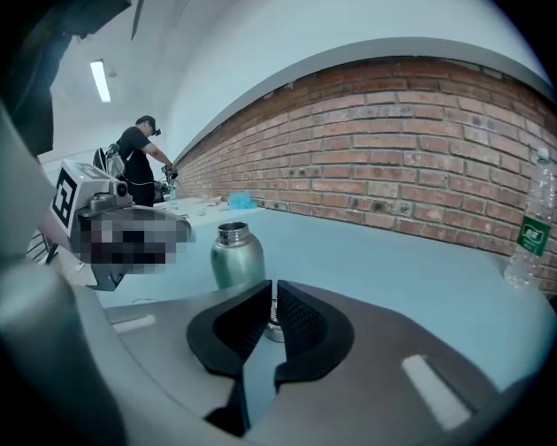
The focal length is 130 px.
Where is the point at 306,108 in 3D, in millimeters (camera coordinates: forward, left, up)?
(478, -126, 507)

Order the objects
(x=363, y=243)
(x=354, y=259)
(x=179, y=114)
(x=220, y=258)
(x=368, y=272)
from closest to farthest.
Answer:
(x=220, y=258)
(x=368, y=272)
(x=354, y=259)
(x=363, y=243)
(x=179, y=114)

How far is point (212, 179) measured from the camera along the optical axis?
119.3 centimetres

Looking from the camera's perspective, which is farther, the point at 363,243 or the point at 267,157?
the point at 267,157

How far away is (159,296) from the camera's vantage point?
6.69 inches

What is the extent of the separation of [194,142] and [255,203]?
1167 millimetres

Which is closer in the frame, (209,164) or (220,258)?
(220,258)

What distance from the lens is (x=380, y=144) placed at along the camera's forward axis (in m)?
0.354

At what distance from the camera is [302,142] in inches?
21.26

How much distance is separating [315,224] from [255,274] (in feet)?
1.287

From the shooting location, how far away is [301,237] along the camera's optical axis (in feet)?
1.319

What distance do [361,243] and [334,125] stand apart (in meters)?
0.450

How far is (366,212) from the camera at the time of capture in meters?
0.448

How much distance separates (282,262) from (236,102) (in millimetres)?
879

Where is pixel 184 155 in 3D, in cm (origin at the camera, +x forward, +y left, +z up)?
(162.3, 141.2, 101.2)

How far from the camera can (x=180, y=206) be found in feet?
3.084

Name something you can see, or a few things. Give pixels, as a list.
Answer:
- lid [274,329]
- plastic water bottle [528,228]
- brick wall [420,174]

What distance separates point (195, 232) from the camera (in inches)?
17.21
